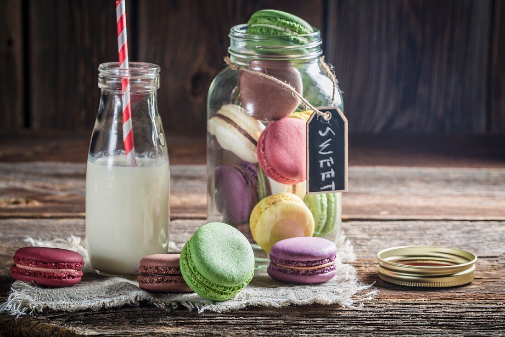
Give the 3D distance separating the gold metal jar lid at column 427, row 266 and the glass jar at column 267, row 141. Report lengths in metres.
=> 0.145m
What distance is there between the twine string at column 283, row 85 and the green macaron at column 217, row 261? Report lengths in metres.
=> 0.148m
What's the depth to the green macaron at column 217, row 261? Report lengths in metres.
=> 0.649m
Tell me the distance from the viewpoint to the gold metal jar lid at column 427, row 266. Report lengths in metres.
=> 0.711m
